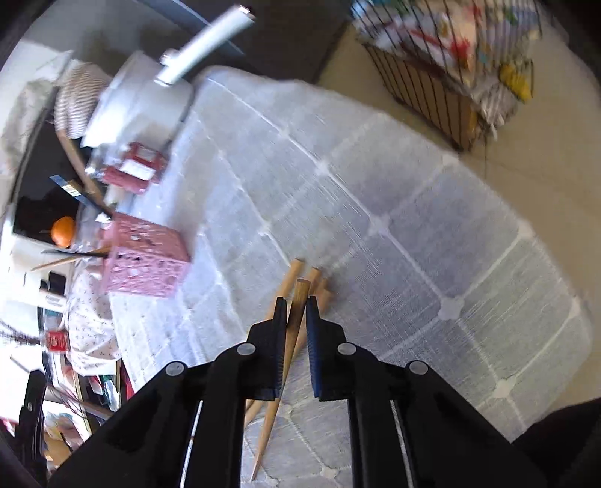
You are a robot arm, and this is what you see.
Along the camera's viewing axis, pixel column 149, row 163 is 330 mm out.
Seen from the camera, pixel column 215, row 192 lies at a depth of 260 mm.
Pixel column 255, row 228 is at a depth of 211 mm.
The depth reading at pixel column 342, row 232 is 162 mm.
